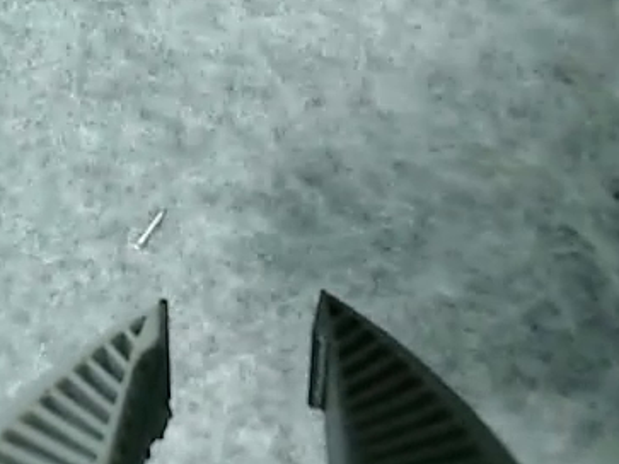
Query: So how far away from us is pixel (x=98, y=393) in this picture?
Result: Somewhere near 10.0 centimeters.
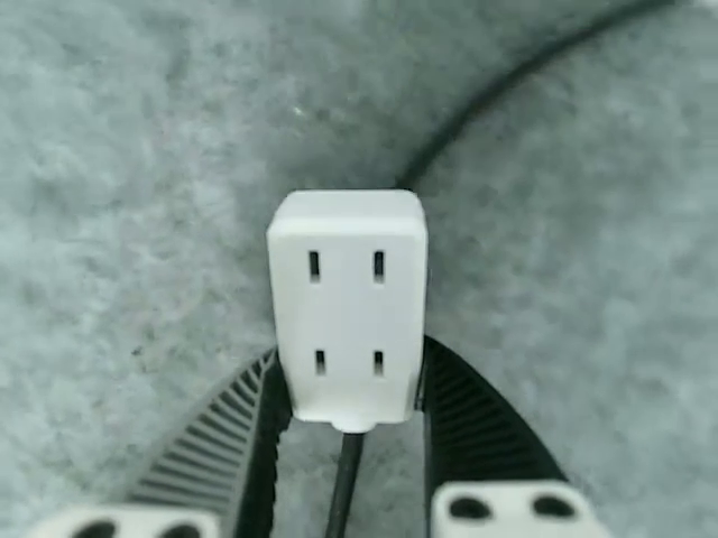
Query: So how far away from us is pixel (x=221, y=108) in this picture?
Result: Somewhere near 9.1 centimeters.
